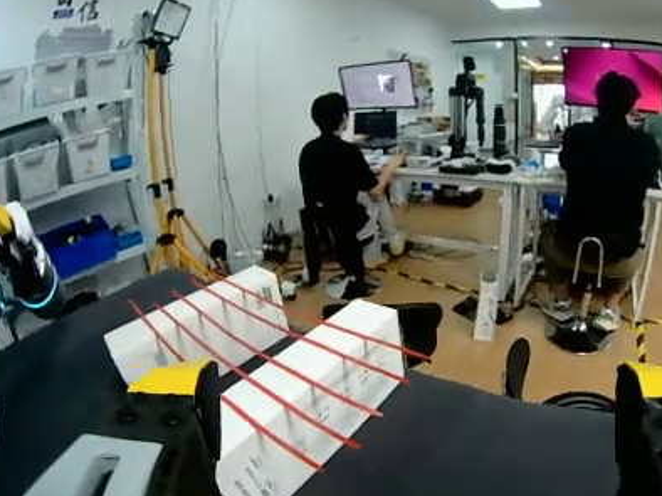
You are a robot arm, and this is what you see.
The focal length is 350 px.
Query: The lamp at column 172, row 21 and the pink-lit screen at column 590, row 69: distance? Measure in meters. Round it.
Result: 2.3 m
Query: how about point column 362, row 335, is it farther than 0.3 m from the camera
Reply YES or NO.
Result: YES
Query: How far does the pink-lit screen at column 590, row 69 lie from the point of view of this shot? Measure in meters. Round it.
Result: 1.3 m
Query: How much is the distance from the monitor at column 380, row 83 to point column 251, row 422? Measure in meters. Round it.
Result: 2.5 m
